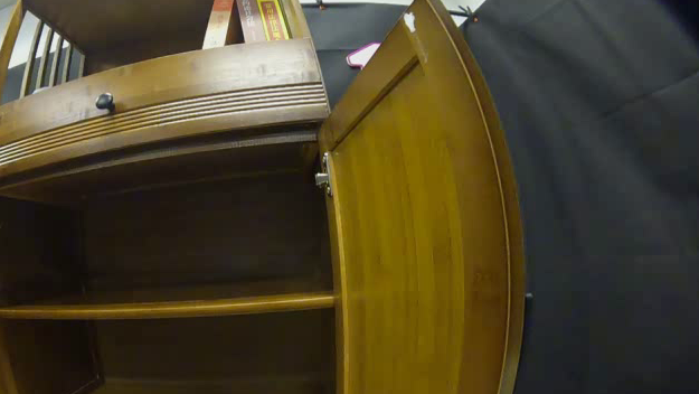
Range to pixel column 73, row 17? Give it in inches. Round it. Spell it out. Twenty-four inches
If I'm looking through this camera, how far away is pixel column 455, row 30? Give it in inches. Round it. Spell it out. Six inches
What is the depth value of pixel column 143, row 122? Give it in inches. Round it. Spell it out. Sixteen inches
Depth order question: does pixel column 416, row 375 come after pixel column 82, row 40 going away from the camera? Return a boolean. False
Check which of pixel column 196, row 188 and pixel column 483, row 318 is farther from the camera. Pixel column 196, row 188
